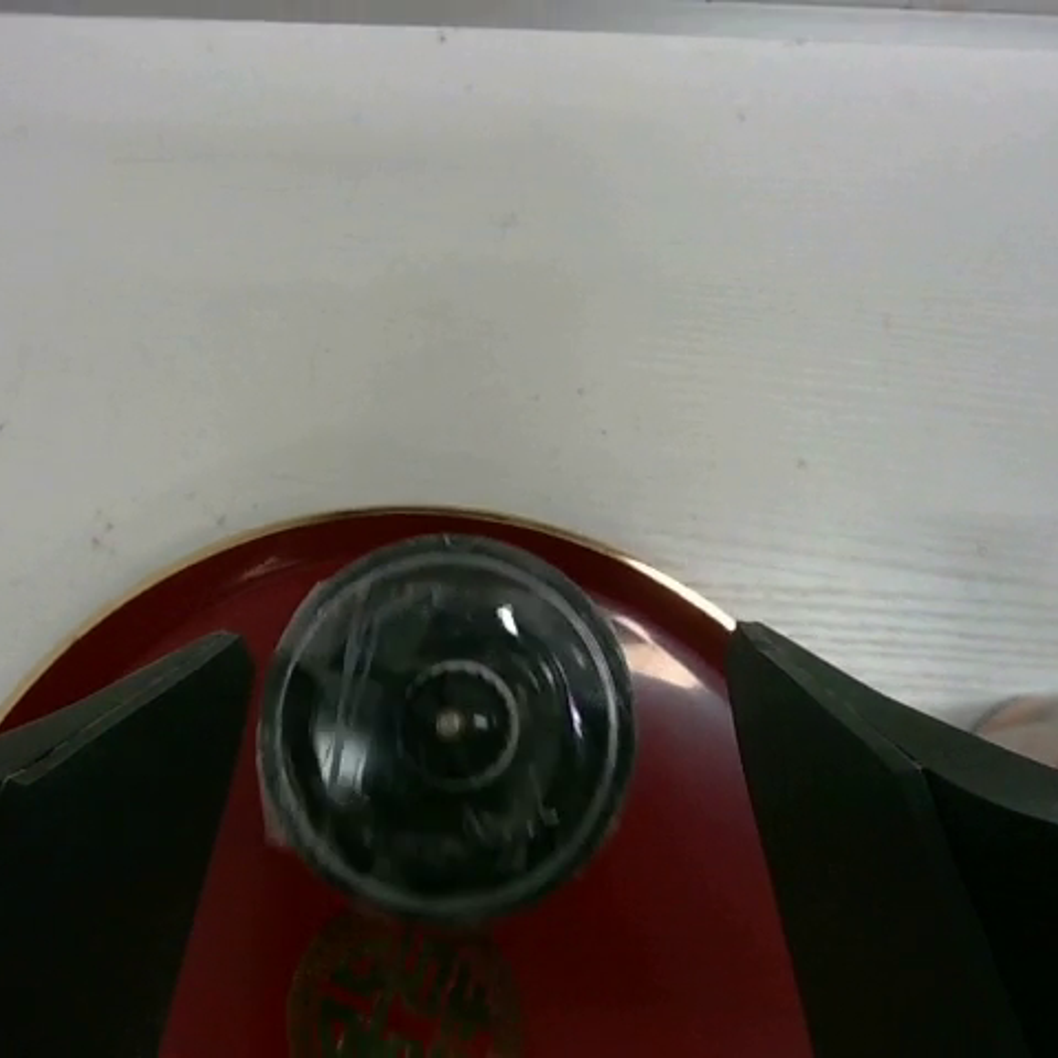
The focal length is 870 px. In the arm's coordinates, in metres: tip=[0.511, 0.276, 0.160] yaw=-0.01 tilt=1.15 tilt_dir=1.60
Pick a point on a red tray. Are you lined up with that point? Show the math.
Red tray: pixel (655, 957)
Where the gripper would land if lowered straight down: (486, 649)
Gap right in the picture ~ 0.033 m
Gap up in the picture ~ -0.073 m
Picture right, in the arm's axes = (cos(yaw), sin(yaw)) = (cos(-0.01), sin(-0.01)) = (1.000, -0.010)
Picture up, in the arm's axes = (-sin(yaw), cos(yaw)) = (0.010, 1.000)
Move = gap right * picture right + gap up * picture up = 0.033 * (1.000, -0.010) + (-0.073) * (0.010, 1.000) = (0.032, -0.073) m
New position = tip + move = (0.511, 0.276) + (0.032, -0.073) = (0.543, 0.203) m
Length of the move = sqrt(0.032**2 + (-0.073)**2) = 0.080 m
Lined up (within 0.02 m)? 0.080 >= 0.02, so no
